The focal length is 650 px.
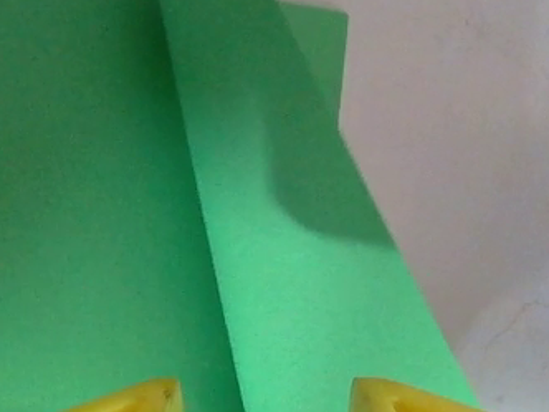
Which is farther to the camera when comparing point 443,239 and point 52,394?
point 443,239

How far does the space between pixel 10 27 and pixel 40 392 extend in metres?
0.08

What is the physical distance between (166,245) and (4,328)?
0.04 meters

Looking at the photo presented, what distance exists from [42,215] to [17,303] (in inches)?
0.72

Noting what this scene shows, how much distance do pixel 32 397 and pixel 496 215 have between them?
0.17 metres

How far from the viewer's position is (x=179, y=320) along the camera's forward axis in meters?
0.16

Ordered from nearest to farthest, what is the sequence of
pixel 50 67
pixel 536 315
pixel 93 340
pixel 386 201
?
pixel 50 67, pixel 93 340, pixel 386 201, pixel 536 315

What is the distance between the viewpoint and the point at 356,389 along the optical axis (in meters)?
0.09

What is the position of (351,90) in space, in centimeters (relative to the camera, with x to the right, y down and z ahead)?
(2.1, -3.2, 18.0)

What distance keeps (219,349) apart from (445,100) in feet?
0.35

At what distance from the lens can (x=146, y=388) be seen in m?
0.09

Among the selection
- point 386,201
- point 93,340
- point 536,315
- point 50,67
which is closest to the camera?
point 50,67

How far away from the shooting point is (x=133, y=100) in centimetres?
13.7

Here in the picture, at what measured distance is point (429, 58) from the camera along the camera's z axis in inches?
7.79

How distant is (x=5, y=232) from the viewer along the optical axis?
0.412 ft

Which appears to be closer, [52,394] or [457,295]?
[52,394]

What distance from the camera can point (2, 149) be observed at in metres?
0.12

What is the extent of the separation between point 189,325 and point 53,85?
0.07 m

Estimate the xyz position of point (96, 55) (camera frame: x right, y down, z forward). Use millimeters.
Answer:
(-36, -30, 129)

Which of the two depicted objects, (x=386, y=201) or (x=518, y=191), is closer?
(x=386, y=201)

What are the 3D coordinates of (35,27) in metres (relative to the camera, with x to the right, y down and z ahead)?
(-0.045, -0.034, 0.120)

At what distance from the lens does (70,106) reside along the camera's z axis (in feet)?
0.42

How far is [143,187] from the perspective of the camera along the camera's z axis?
0.471ft
